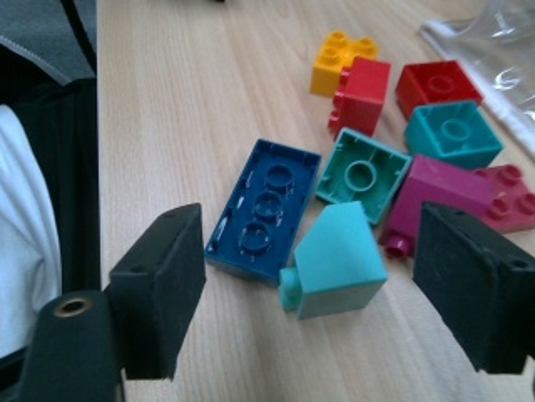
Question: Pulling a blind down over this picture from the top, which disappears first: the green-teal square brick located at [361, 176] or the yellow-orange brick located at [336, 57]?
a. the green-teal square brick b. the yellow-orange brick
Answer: b. the yellow-orange brick

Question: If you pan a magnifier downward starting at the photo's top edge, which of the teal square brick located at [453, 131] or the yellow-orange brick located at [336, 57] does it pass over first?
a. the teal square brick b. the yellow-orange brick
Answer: b. the yellow-orange brick

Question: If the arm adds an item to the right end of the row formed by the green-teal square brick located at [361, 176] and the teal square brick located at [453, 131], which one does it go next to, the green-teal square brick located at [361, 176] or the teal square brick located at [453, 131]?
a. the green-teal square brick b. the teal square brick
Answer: b. the teal square brick

